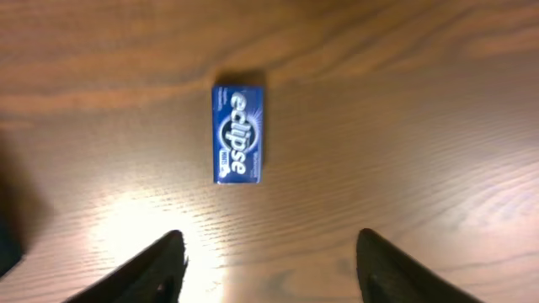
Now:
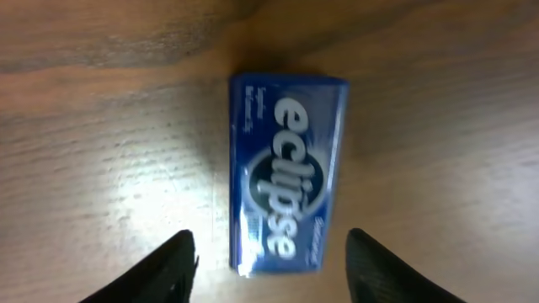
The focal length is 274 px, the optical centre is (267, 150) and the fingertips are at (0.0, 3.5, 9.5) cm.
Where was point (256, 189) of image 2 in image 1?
[225, 137]
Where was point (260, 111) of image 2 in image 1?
[225, 101]
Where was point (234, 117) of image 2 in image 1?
[214, 105]
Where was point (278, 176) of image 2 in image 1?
[234, 130]
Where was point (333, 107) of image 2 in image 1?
[256, 98]
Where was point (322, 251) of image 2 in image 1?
[259, 170]
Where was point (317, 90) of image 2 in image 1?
[248, 91]
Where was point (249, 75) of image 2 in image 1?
[220, 86]
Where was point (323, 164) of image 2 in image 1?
[254, 124]
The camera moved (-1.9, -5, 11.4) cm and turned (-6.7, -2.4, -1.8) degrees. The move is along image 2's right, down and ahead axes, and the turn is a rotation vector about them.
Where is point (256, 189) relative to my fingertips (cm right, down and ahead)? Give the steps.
Match in image 1: (225, 137)
Lens distortion: small
Without the rotation = (225, 137) rotated by (6.7, 2.4, 1.8) degrees = (237, 104)
Disparity in y = 104 - 189 = -85 px
Pixels from centre = 104 - 150 = -46 px
Depth = (focal length × move down - pixels from centre × move ahead) / disparity = (274 × (-5) - (-46) × 11.4) / (-85) = (-1370 - (-524.4)) / (-85) = -845.6 / (-85) = 9.9 cm
Right of the camera = (x - centre x) × depth / focal length = (256 - 267) × 9.9 / 274 = -0.4 cm
Down from the camera = (y - centre y) × depth / focal length = (189 - 150) × 9.9 / 274 = 1.4 cm
Offset = (right, down, depth) - fingertips = (-0.4, 1.4, 9.9) - (0.0, 3.5, 9.5) = (-0.4, -2.1, 0.4) cm
Is that point where the fingertips would close? maybe
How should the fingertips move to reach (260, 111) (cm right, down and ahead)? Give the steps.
Match in image 1: (225, 101)
Lens distortion: small
Without the rotation = (225, 101) rotated by (6.7, 2.4, 1.8) degrees = (238, 66)
Disparity in y = 66 - 111 = -45 px
Pixels from centre = 66 - 150 = -84 px
Depth = (focal length × move down - pixels from centre × move ahead) / disparity = (274 × (-5) - (-84) × 11.4) / (-45) = (-1370 - (-957.6)) / (-45) = -412.4 / (-45) = 9.2 cm
Right of the camera = (x - centre x) × depth / focal length = (260 - 267) × 9.2 / 274 = -0.2 cm
Down from the camera = (y - centre y) × depth / focal length = (111 - 150) × 9.2 / 274 = -1.3 cm
Offset = (right, down, depth) - fingertips = (-0.2, -1.3, 9.2) - (0.0, 3.5, 9.5) = (-0.2, -4.8, -0.3) cm
Is that point where the fingertips would close? no
